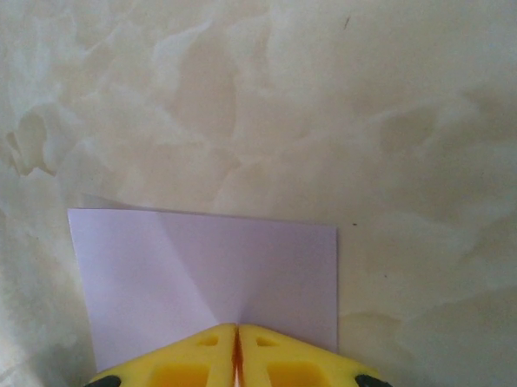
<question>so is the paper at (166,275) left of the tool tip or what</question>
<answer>Yes</answer>
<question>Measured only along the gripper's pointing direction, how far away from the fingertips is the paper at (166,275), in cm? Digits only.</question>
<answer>2.0</answer>
